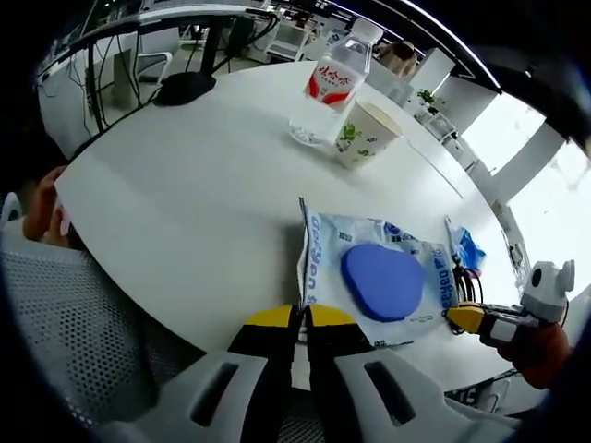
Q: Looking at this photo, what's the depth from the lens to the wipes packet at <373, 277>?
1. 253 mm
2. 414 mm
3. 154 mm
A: 3. 154 mm
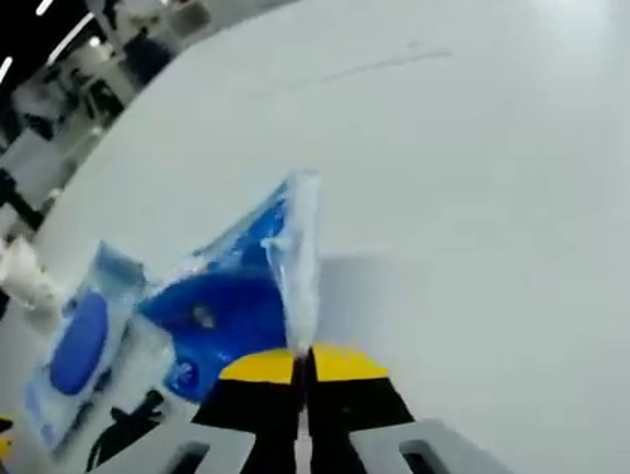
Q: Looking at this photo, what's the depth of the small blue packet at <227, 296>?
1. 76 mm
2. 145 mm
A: 2. 145 mm
